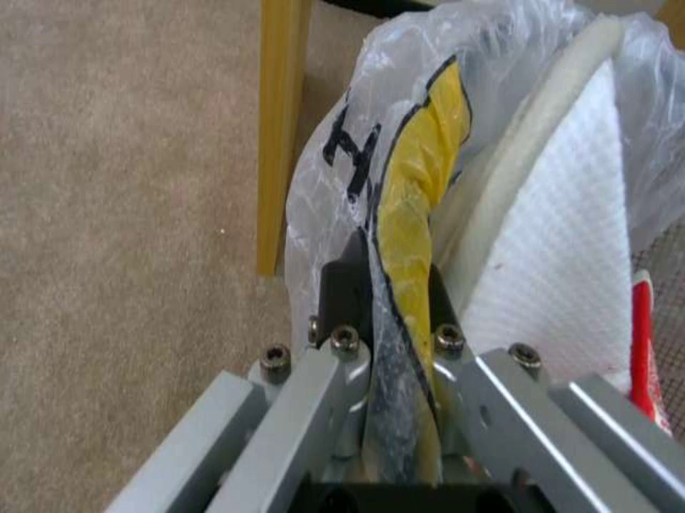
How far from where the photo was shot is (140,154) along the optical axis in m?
0.542

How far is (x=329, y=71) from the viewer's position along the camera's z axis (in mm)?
749

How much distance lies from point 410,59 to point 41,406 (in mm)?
440

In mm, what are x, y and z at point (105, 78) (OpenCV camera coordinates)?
(-418, -235, 609)

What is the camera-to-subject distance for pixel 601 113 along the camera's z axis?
12.5 cm

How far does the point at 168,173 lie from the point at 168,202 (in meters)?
0.046

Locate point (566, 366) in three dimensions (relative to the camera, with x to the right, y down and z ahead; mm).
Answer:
(91, 34, 142)

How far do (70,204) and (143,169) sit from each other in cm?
9.9

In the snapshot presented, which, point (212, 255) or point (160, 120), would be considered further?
point (160, 120)

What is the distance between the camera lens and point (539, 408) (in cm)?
7.4

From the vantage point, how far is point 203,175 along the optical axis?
54.6cm

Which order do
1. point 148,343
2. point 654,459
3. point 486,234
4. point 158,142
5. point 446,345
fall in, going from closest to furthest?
point 654,459, point 446,345, point 486,234, point 148,343, point 158,142

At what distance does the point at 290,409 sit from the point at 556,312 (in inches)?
4.51

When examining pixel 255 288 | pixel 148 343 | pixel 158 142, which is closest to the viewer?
pixel 148 343

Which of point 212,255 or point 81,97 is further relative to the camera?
point 81,97

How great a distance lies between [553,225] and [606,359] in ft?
0.161

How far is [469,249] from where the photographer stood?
138 millimetres

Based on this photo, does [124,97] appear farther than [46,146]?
Yes

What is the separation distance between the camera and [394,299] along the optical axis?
10.0 centimetres

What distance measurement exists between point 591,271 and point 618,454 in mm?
78

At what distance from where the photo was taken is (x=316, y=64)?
0.751 meters

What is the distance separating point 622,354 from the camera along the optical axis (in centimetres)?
13.9

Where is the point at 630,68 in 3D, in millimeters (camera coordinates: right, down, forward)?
(114, -56, 139)
